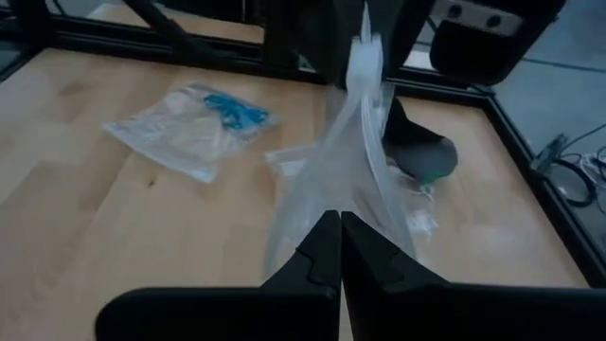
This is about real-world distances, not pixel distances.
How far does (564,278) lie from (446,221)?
0.133 metres

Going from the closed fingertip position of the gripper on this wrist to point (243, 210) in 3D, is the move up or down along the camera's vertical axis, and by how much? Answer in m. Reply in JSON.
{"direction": "down", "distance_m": 0.024}

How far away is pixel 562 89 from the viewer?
2.282 metres

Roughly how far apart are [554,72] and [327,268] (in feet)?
10.625

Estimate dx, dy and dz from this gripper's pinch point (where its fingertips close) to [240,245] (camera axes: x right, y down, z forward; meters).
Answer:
(-0.074, 0.054, 0.190)

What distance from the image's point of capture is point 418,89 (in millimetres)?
514

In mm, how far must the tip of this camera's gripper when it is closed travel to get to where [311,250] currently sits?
36

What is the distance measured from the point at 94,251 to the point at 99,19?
456 mm

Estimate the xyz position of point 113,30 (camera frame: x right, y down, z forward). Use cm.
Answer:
(-31.5, -22.9, 49.8)

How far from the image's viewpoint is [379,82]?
9.3 cm

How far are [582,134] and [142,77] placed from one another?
8.030 ft

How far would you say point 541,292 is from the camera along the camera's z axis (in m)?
0.035

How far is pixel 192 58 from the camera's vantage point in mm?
483

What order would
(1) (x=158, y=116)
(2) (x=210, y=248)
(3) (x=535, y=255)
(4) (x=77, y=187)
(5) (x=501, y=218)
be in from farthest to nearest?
1. (1) (x=158, y=116)
2. (5) (x=501, y=218)
3. (3) (x=535, y=255)
4. (4) (x=77, y=187)
5. (2) (x=210, y=248)

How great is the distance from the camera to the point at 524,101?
208.6 cm

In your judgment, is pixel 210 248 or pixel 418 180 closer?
pixel 210 248

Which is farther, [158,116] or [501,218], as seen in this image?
[158,116]

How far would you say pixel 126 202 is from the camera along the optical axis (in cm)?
31.2

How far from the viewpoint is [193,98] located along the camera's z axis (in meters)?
0.434

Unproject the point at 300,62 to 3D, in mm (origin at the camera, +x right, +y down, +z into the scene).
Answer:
(-9, -175, 499)

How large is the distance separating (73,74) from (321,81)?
1.196 ft

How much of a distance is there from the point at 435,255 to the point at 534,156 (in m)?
0.240

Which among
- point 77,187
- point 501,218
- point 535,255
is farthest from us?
point 501,218

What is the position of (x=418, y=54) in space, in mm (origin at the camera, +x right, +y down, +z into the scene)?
(232, -239, 631)

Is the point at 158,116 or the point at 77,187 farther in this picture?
the point at 158,116

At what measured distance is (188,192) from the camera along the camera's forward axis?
13.00 inches

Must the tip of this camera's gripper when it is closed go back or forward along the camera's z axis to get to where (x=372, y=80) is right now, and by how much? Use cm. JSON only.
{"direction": "back", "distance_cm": 1.8}
